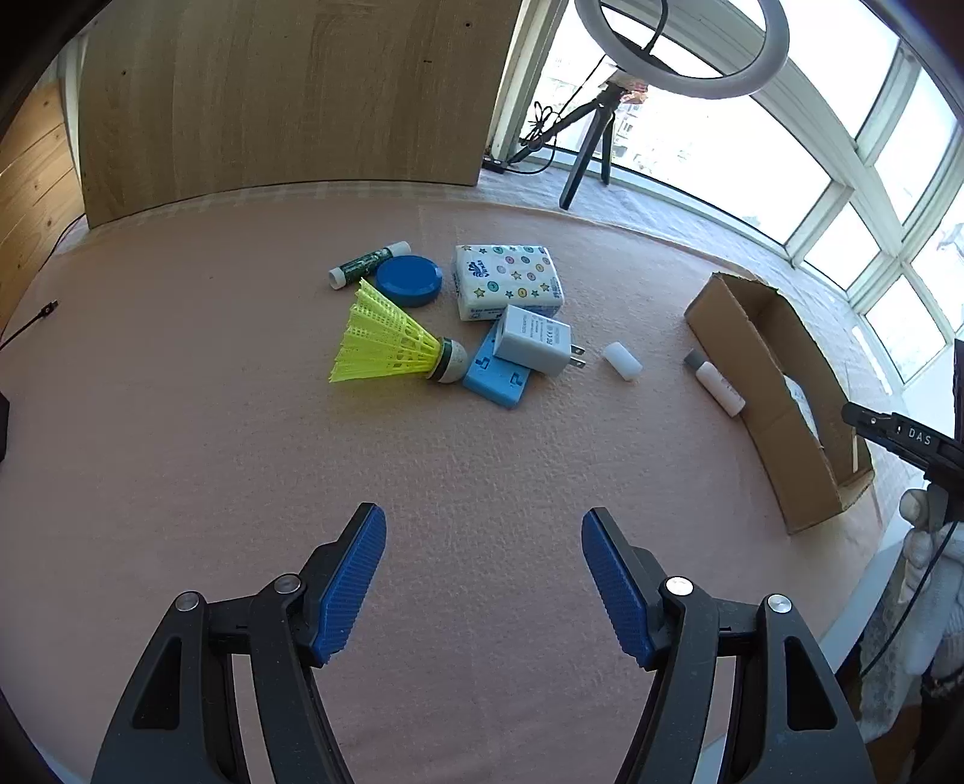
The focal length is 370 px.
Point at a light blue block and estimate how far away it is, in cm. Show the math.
Location: (496, 379)
Edge pixels: (476, 351), (528, 377)
Size in the image = √((528 − 476)² + (377 − 351)²) = 58 px
Real size ≈ 3.8 cm
Distance = focal length × real size ÷ size in the image = 370 × 3.8 ÷ 58 = 24.2 cm
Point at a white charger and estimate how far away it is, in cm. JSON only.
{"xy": [534, 341], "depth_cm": 22.9}
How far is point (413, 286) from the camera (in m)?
0.252
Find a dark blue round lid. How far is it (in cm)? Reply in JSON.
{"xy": [408, 279], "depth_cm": 25.5}
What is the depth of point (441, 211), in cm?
33.7
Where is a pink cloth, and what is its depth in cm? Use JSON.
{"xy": [242, 423], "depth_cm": 18.4}
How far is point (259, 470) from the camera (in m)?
0.174
